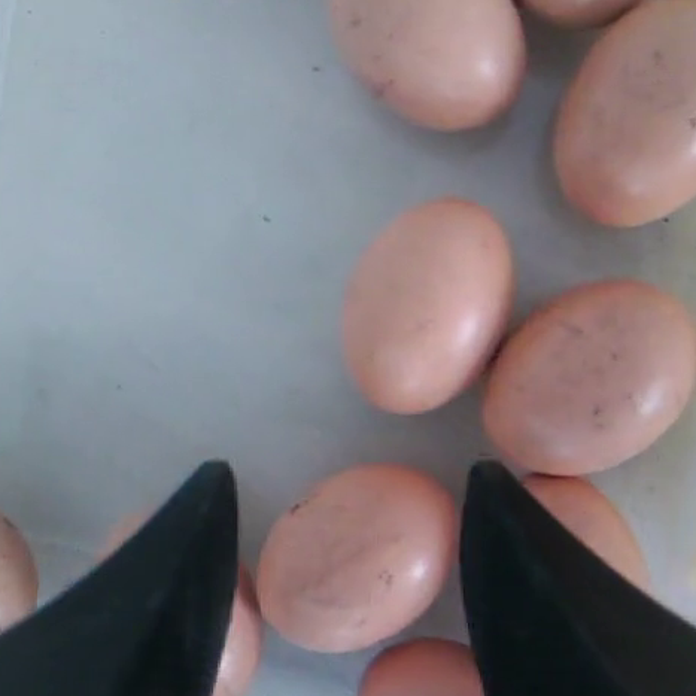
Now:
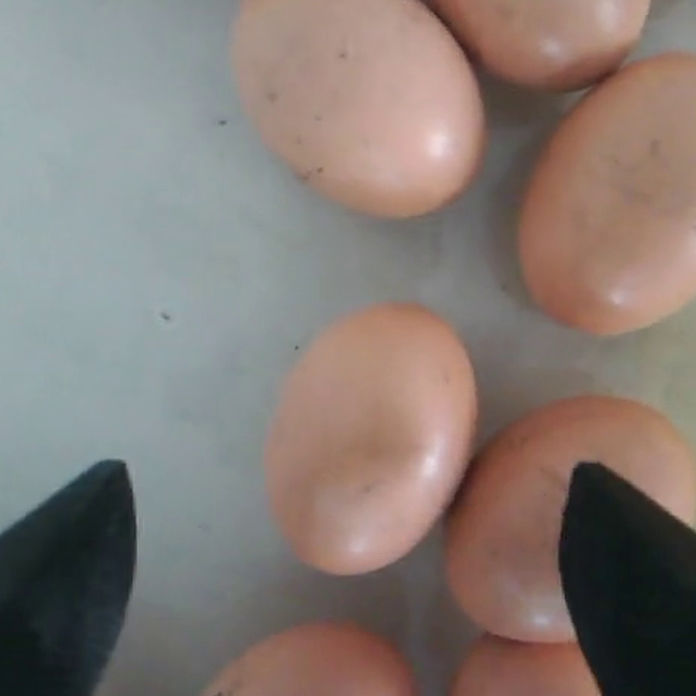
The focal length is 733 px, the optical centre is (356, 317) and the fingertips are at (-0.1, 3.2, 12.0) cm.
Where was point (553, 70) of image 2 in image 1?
[581, 4]
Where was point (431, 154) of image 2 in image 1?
[480, 71]
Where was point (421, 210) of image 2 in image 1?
[471, 123]
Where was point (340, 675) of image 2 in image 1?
[395, 496]
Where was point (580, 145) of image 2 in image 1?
[600, 62]
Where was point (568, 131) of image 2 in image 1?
[592, 55]
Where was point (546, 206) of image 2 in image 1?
[572, 114]
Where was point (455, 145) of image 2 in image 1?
[500, 65]
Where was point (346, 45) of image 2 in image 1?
out of view
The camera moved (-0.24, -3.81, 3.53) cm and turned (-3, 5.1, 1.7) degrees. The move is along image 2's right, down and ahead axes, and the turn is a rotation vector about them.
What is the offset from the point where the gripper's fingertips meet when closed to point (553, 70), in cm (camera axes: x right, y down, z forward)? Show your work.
Match in image 1: (581, 4)
Lens distortion: small
Corrected for the turn = (581, 4) rotated by (3, -5.1, -1.7) degrees = (506, -40)
Parallax in y = -40 - 70 = -110 px
Pixels from centre = -40 - 317 = -357 px
Depth = (focal length * move down - pixels from centre * move ahead) / parallax = (733 * (-3.81) - (-357) * 3.53) / (-110) = (-2792.73 - (-1260.21)) / (-110) = -1532.52 / (-110) = 13.9 cm
Right of the camera = (x - centre x) * depth / focal length = (553 - 356) * 13.9 / 733 = 3.7 cm
Down from the camera = (y - centre y) * depth / focal length = (70 - 317) * 13.9 / 733 = -4.7 cm
Offset = (right, down, depth) - fingertips = (3.7, -4.7, 13.9) - (-0.1, 3.2, 12.0) = (3.8, -7.9, 1.9) cm
Between the fingers? no
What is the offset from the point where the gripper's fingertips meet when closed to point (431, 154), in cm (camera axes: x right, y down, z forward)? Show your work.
Match in image 1: (480, 71)
Lens distortion: small
Corrected for the turn = (480, 71) rotated by (3, -5.1, -1.7) degrees = (407, 28)
Parallax in y = 28 - 154 = -126 px
Pixels from centre = 28 - 317 = -289 px
Depth = (focal length * move down - pixels from centre * move ahead) / parallax = (733 * (-3.81) - (-289) * 3.53) / (-126) = (-2792.73 - (-1020.17)) / (-126) = -1772.56 / (-126) = 14.1 cm
Right of the camera = (x - centre x) * depth / focal length = (431 - 356) * 14.1 / 733 = 1.4 cm
Down from the camera = (y - centre y) * depth / focal length = (154 - 317) * 14.1 / 733 = -3.1 cm
Offset = (right, down, depth) - fingertips = (1.4, -3.1, 14.1) - (-0.1, 3.2, 12.0) = (1.5, -6.3, 2.1) cm
Between the fingers? no
